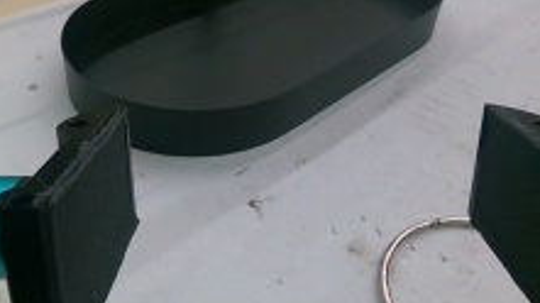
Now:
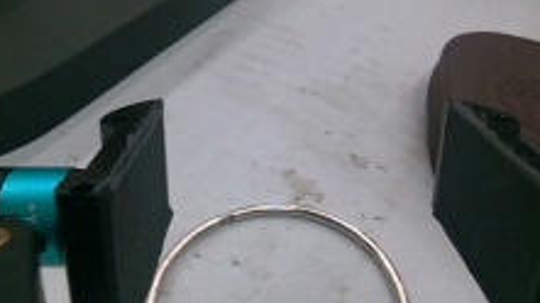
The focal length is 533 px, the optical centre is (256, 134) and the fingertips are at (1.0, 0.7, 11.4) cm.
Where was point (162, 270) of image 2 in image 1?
[389, 254]
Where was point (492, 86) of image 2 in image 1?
out of view
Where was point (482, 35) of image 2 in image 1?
out of view
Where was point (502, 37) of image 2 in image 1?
out of view
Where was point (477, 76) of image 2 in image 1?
out of view
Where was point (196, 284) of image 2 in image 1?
[415, 269]
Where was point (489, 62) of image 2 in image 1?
out of view
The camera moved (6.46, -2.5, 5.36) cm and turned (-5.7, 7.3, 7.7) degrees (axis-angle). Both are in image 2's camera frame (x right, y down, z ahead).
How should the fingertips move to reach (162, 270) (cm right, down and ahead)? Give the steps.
Same point in image 1: (389, 254)
Lens distortion: small
With the camera's turn undone = (389, 254) rotated by (5.7, -7.3, -7.7) degrees = (328, 184)
Parallax in x = 328 - 162 = 166 px
Pixels from centre = 328 - 256 = 72 px
Depth = (focal length * move right - pixels from centre * move ahead) / parallax = (533 * 6.46 - 72 * 5.36) / 166 = (3443.18 - 385.92) / 166 = 3057.26 / 166 = 18.4 cm
Right of the camera = (x - centre x) * depth / focal length = (162 - 256) * 18.4 / 533 = -3.2 cm
Down from the camera = (y - centre y) * depth / focal length = (270 - 134) * 18.4 / 533 = 4.7 cm
Offset = (right, down, depth) - fingertips = (-3.2, 4.7, 18.4) - (1.0, 0.7, 11.4) = (-4.2, 4.0, 7.0) cm
Between the fingers? no
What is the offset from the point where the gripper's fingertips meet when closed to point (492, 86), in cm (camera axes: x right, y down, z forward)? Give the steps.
Same point in image 1: out of view, so can't triangulate
Depth ~ 22.9 cm
Right of the camera = (x - centre x) * depth / focal length = (492 - 256) * 22.9 / 533 = 10.1 cm
Down from the camera = (y - centre y) * depth / focal length = (86 - 134) * 22.9 / 533 = -2.1 cm
Offset = (right, down, depth) - fingertips = (10.1, -2.1, 22.9) - (1.0, 0.7, 11.4) = (9.1, -2.8, 11.5) cm
Between the fingers? no
